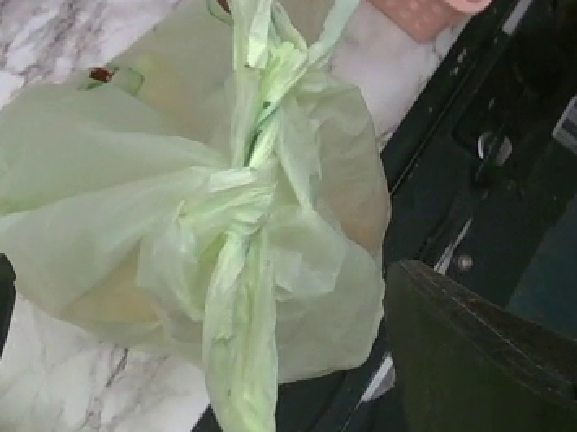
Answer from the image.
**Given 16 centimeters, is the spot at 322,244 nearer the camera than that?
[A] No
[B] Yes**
A

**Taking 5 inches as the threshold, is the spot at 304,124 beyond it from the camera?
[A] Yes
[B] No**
A

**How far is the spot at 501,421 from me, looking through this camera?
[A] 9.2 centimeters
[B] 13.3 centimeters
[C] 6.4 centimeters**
A

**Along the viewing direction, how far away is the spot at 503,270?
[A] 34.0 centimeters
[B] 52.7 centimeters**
B

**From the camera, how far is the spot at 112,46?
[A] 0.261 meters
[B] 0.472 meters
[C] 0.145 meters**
B

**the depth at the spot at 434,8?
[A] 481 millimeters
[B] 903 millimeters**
A

